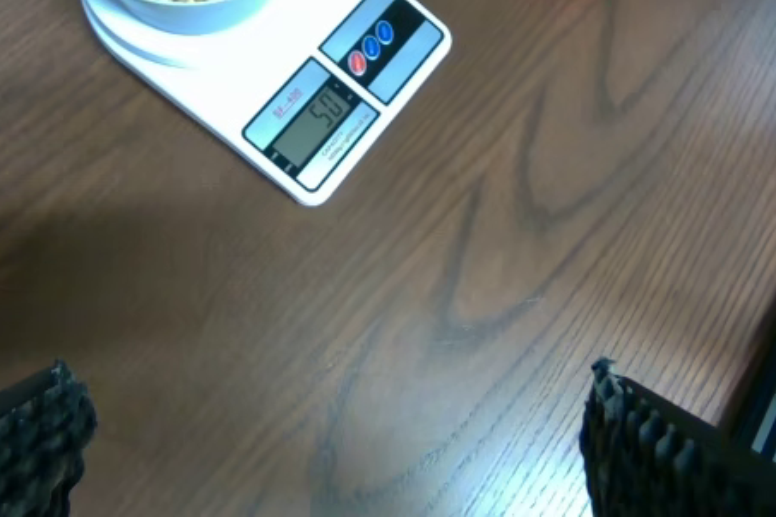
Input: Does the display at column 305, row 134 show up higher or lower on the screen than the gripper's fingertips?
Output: In the shot, the display at column 305, row 134 appears higher than the gripper's fingertips.
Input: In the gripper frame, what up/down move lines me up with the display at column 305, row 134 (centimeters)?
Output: Move 3.4 centimeters down.
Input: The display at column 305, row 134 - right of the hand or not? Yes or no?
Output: No
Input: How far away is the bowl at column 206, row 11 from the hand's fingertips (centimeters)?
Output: About 24.5 centimeters.
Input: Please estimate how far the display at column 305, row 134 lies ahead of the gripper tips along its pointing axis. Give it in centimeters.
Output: Close to 24.5 centimeters.
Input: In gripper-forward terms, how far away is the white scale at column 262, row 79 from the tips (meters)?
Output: 0.260 meters or so.
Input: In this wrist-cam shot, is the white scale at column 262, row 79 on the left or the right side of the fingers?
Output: Confirmed: left.
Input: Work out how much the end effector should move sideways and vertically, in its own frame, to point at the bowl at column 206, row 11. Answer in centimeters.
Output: It's 6.9 centimeters left and 3.8 centimeters up.
